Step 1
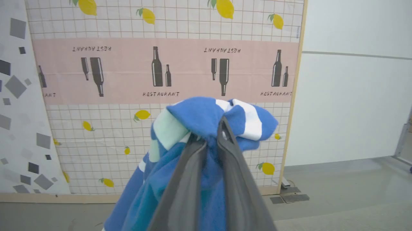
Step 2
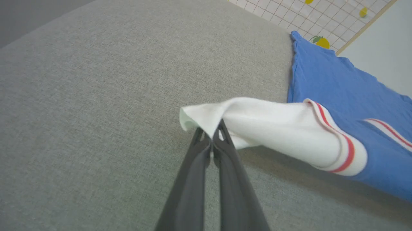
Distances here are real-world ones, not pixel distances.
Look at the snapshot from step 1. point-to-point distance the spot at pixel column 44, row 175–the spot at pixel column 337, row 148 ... 1.961 meters.
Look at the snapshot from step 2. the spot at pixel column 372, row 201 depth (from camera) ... 0.170 meters.
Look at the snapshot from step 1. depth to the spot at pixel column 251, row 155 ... 0.906 meters.
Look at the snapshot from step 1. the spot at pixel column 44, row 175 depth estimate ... 0.825 meters.
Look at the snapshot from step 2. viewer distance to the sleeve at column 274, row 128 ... 0.118 meters.
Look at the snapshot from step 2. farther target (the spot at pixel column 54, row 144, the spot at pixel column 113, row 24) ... The spot at pixel column 113, row 24.
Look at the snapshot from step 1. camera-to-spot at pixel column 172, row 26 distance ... 0.694 meters.
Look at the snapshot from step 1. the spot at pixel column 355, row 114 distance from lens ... 1.120 meters.
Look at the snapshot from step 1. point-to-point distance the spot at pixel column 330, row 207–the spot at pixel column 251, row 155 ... 0.569 meters.
